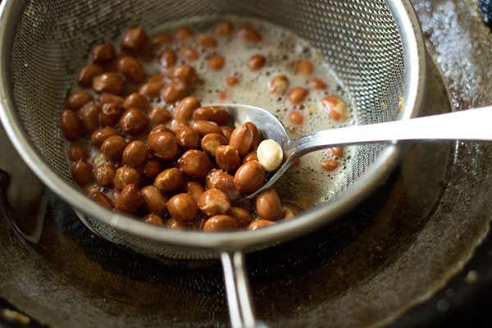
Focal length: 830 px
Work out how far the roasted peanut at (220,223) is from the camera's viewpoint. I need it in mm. 310
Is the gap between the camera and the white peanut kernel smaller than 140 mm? No.
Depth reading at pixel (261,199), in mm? 324
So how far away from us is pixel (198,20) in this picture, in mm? 393
